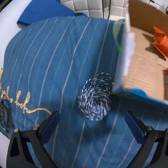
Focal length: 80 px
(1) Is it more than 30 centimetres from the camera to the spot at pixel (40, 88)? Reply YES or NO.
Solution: NO
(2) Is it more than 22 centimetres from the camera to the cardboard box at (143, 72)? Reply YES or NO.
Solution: NO
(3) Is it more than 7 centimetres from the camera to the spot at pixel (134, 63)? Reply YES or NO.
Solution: YES
